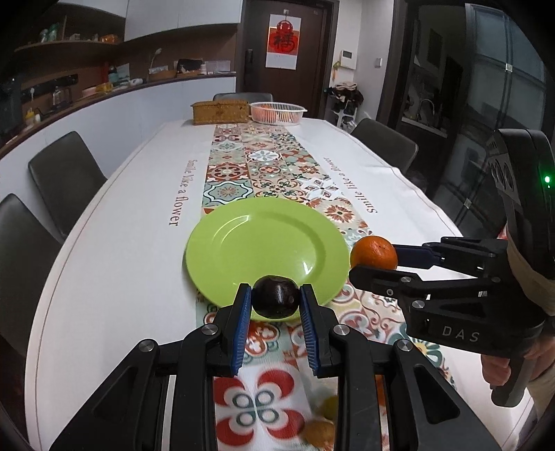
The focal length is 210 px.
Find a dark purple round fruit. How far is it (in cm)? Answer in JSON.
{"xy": [276, 297], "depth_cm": 10.8}
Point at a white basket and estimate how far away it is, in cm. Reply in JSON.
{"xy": [278, 112], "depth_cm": 79.2}
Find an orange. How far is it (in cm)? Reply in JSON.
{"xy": [374, 252], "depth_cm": 14.0}
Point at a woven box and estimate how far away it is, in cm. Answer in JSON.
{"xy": [220, 111], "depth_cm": 79.0}
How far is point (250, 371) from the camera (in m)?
0.177
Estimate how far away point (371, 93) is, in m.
1.534
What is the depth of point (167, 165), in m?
0.490
